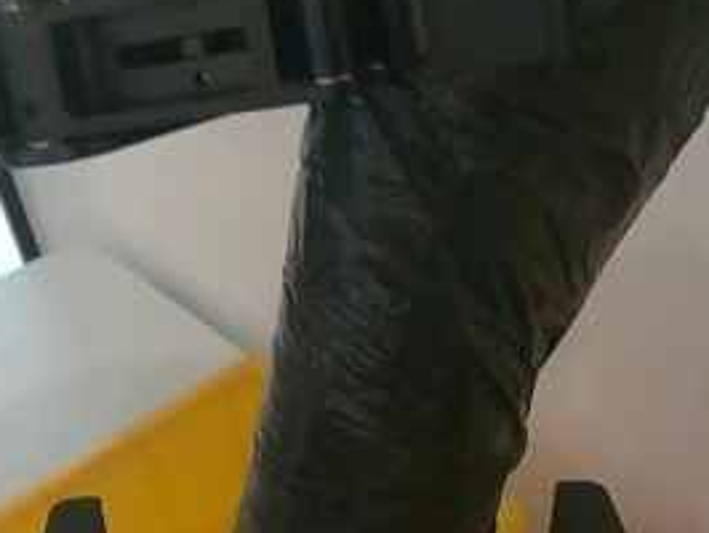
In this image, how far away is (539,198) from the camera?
0.527 feet

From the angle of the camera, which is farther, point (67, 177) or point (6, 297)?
point (67, 177)

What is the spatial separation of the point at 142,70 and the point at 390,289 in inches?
2.04

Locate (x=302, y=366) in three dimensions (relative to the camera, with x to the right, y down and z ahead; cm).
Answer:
(-0.9, 1.7, 18.2)

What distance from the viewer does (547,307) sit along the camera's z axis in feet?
0.57

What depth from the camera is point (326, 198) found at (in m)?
0.17

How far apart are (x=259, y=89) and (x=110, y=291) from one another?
0.65 meters

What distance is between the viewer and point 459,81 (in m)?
0.15

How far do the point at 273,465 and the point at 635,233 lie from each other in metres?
0.19

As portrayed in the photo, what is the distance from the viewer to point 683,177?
1.056ft

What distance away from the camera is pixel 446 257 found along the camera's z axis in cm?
16.4

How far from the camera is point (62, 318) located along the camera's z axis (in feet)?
2.44

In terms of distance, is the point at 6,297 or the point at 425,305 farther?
the point at 6,297

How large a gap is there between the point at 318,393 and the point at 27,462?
1.594ft

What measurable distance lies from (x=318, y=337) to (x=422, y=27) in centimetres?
5.7

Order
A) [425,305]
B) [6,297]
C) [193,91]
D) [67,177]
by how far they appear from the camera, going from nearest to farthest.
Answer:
[193,91] < [425,305] < [6,297] < [67,177]

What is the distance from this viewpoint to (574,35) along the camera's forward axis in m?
0.15

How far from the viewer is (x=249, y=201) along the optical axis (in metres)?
0.61

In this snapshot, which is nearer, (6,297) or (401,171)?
(401,171)

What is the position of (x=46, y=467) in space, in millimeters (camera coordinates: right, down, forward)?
(-183, 120, 608)

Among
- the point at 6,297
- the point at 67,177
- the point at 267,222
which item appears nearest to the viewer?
the point at 267,222

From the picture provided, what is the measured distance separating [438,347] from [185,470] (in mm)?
348

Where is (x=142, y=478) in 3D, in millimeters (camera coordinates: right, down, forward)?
(-100, 100, 484)
